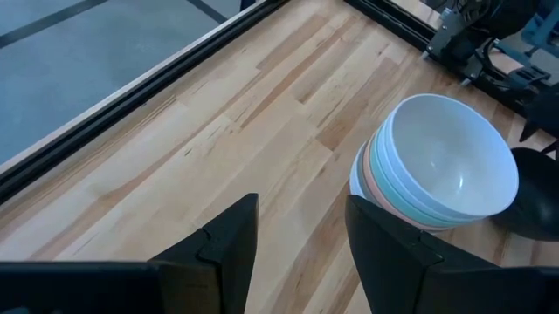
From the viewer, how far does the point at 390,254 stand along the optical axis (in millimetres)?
73

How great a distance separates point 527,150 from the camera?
46.2 centimetres

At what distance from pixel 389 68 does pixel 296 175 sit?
34.4 centimetres

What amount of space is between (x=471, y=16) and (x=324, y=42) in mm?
301

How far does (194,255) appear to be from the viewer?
0.203 ft

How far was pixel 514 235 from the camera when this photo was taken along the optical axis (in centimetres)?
47.2

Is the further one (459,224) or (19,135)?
(19,135)

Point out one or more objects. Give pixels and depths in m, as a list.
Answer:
- white bowl (450, 158): 0.347 m

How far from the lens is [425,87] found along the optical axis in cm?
59.9

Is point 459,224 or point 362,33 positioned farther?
point 362,33

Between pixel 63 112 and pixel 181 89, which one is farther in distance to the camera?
pixel 63 112

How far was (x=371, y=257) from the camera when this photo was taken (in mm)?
83

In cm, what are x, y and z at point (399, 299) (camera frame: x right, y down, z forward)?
(2.9, 3.5, 7.0)

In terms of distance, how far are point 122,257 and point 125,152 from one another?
143 mm

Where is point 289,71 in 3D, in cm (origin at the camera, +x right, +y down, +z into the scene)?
(1.5, -16.7, 53.2)

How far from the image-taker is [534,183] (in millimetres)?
482

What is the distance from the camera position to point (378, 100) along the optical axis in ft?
1.801
